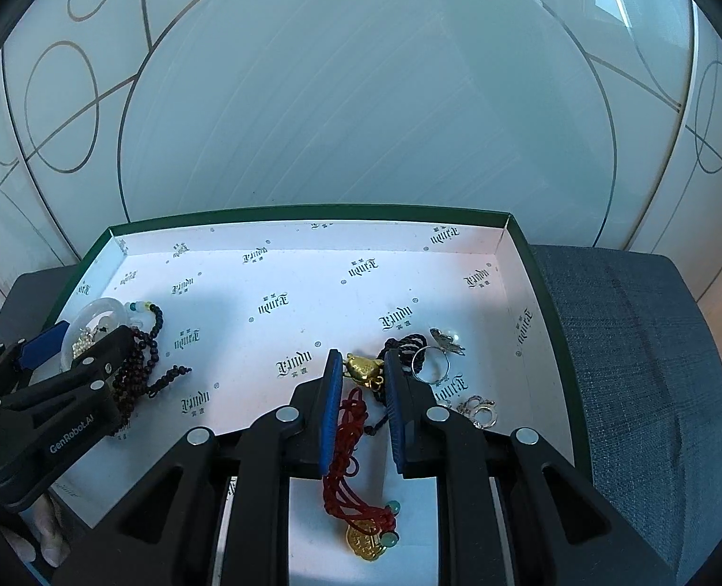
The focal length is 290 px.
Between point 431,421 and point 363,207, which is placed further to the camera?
point 363,207

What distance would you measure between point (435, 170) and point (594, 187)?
160 mm

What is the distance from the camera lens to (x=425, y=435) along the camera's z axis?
0.239ft

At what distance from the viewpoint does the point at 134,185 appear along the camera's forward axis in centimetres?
19.5

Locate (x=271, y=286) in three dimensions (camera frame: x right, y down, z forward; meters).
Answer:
(-0.056, -0.004, 0.176)

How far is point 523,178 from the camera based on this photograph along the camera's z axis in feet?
0.640

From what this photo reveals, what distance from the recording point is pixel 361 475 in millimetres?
107

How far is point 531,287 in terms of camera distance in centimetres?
13.4

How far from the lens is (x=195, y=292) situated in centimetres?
17.7

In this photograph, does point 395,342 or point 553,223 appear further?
point 553,223

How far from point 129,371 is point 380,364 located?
147mm

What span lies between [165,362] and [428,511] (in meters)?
0.161

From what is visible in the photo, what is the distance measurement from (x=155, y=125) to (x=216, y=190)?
81 mm

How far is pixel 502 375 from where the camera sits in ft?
0.433

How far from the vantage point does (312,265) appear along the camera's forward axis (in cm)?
18.6

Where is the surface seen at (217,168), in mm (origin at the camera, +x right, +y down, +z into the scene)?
(-113, -97, 193)

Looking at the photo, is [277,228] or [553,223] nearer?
[277,228]

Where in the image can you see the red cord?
(347, 455)
